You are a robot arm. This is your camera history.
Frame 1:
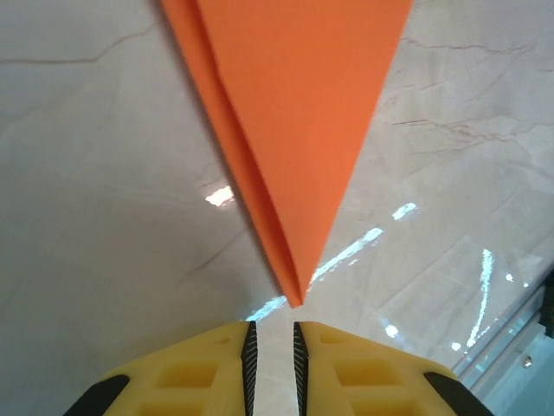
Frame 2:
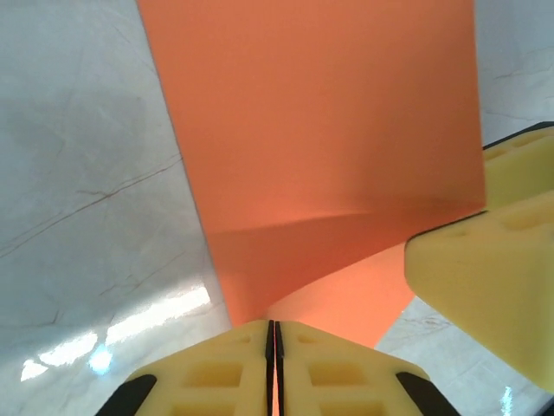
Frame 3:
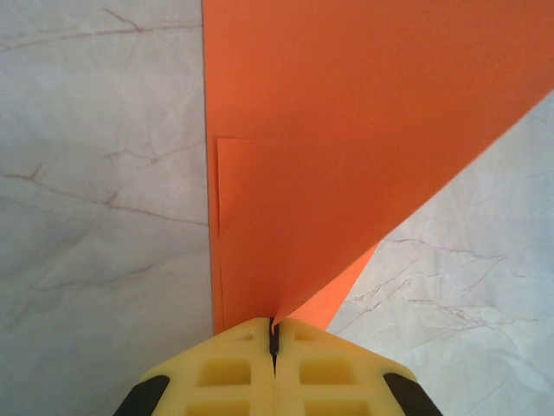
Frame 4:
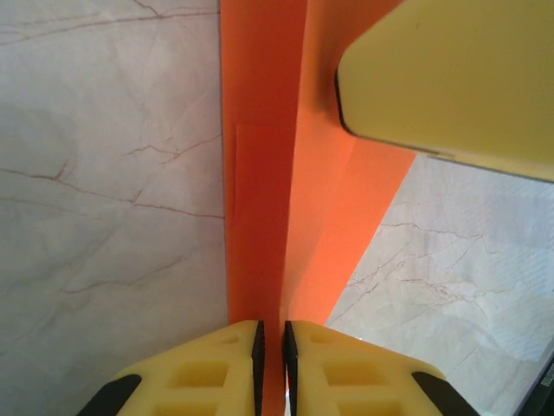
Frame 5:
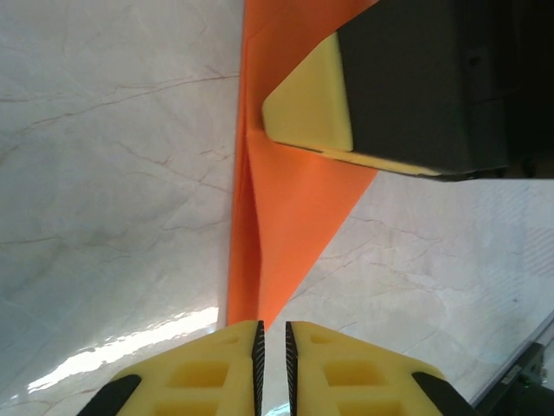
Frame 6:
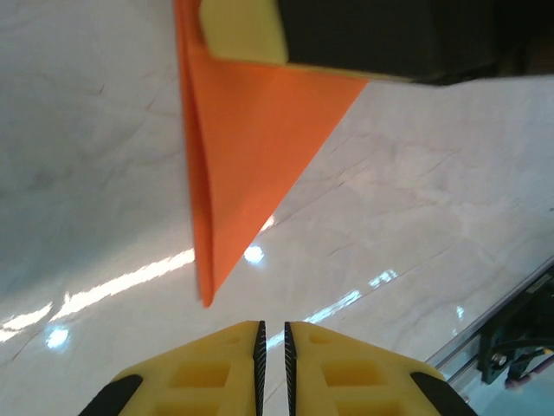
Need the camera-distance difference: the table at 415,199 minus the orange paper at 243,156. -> 71 millimetres
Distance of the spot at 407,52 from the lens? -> 73 millimetres
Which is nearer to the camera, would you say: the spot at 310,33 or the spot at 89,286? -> The spot at 310,33
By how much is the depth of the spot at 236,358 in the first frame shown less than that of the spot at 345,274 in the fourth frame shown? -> 49 millimetres
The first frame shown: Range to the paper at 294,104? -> 84 millimetres
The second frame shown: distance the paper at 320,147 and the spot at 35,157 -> 85 millimetres
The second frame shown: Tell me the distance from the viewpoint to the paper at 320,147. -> 119 millimetres
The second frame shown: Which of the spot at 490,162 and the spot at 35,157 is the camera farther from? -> The spot at 490,162
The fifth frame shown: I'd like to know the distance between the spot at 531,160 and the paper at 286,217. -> 89 millimetres
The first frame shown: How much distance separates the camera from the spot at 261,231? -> 90 millimetres
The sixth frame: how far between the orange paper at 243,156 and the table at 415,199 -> 123 millimetres
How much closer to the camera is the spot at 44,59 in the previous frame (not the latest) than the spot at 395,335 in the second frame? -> 77 millimetres
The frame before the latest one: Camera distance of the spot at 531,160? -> 96 millimetres
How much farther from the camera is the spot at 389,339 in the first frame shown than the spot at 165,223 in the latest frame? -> 23 millimetres
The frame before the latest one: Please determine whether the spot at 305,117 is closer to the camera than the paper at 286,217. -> Yes
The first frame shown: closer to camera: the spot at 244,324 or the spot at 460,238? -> The spot at 244,324
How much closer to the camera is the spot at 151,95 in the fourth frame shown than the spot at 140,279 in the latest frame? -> 52 millimetres
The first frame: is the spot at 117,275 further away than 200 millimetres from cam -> No
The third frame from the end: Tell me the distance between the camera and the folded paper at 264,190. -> 87 millimetres
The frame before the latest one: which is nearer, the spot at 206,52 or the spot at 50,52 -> The spot at 50,52
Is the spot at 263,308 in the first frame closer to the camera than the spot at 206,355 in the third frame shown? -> No
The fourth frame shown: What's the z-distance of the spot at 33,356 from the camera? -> 63 millimetres
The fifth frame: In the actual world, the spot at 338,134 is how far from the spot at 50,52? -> 84 millimetres
